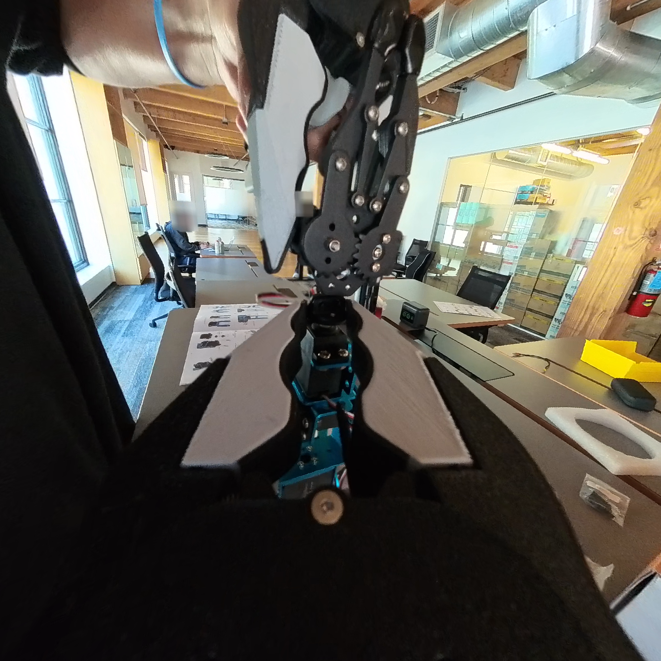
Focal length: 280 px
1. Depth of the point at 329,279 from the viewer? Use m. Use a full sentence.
Measured from the camera, the point at 329,279 is 0.134 meters away.
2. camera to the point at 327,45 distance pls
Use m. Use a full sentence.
In this image, the depth of the point at 327,45 is roughly 0.129 meters.
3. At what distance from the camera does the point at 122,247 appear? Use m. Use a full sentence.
The depth of the point at 122,247 is 4.091 meters.
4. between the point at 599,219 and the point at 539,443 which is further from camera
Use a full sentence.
Of the two, the point at 599,219 and the point at 539,443, the farther is the point at 599,219.
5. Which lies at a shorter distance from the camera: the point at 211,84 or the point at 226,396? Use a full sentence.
When the point at 211,84 and the point at 226,396 are compared by distance to the camera, the closer is the point at 226,396.
